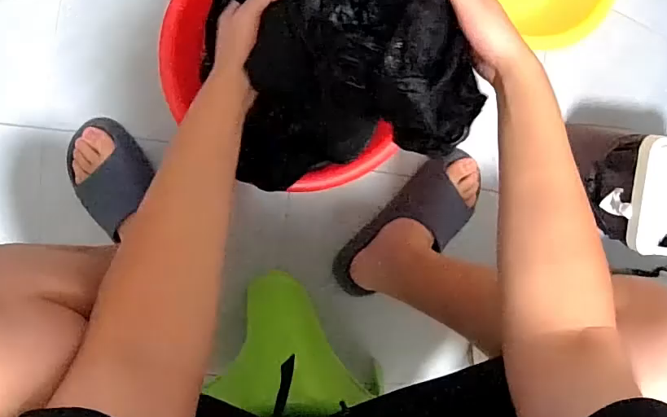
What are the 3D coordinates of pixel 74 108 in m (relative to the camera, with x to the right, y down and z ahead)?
(-0.377, -0.149, 0.657)

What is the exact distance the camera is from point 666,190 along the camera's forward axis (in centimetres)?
63.5

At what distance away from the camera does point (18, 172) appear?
0.67 meters

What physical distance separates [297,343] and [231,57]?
411mm

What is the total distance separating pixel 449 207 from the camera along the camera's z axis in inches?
30.60

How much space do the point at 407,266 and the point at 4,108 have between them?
652 millimetres

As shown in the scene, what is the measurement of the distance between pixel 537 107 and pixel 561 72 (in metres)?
0.51

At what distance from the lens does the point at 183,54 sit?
584 mm

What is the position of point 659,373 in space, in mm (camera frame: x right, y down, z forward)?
(289, 143, 358)

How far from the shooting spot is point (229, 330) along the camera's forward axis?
0.69 meters

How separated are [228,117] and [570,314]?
33.7cm

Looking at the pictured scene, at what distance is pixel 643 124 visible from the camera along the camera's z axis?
0.88 metres

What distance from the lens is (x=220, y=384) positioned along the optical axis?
60.1cm

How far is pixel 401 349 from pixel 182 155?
0.68 metres

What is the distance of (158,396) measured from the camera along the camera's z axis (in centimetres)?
29.6

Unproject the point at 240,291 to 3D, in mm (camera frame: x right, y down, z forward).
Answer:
(-146, 130, 775)

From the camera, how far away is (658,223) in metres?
0.64
